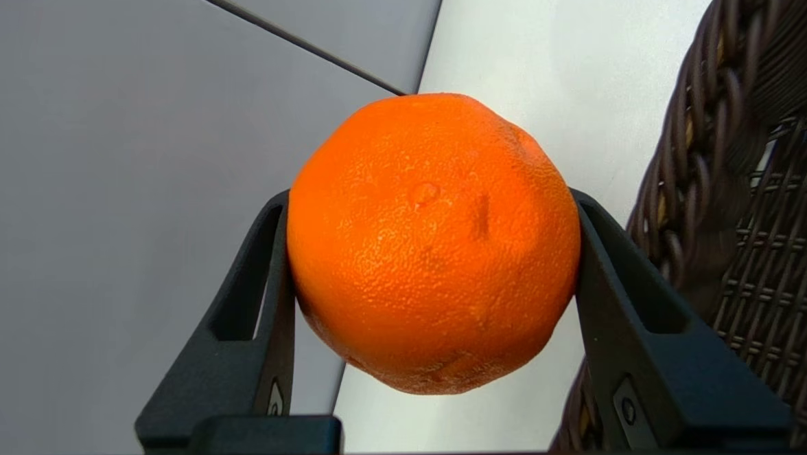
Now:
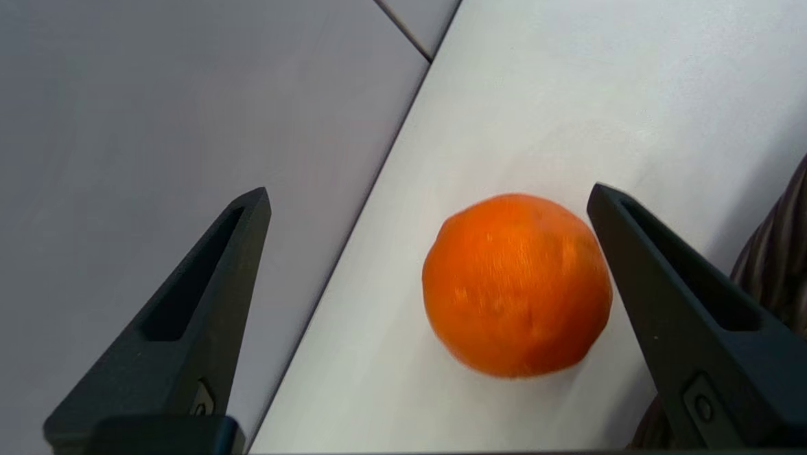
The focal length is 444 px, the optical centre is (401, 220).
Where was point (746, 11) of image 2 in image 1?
[671, 10]
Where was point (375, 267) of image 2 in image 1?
hidden
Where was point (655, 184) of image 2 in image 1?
[619, 177]
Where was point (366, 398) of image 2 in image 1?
[405, 405]
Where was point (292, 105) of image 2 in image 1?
[294, 169]
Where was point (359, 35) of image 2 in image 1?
[340, 99]
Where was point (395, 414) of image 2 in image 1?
[432, 416]
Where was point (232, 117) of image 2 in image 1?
[247, 191]
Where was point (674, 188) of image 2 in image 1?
[636, 178]
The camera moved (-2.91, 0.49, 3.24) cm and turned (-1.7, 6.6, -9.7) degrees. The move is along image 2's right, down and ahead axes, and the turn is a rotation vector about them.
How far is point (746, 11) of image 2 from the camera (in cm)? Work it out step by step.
Same point in image 1: (671, 10)
Lens distortion: small
With the camera's turn undone = (671, 10) rotated by (1.7, -6.6, 9.7) degrees = (638, 50)
Shift in x = 638 − 746 = -108 px
Pixels from centre = 638 − 401 = 237 px
Depth = (focal length × move right − pixels from centre × move ahead) ÷ shift = (444 × (-2.91) − 237 × 3.24) ÷ (-108) = (-1292.04 − 767.88) ÷ (-108) = -2059.92 ÷ (-108) = 19.1 cm
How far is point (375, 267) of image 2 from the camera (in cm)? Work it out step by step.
Same point in image 1: hidden, so can't triangulate
Estimated depth ≈ 25.7 cm
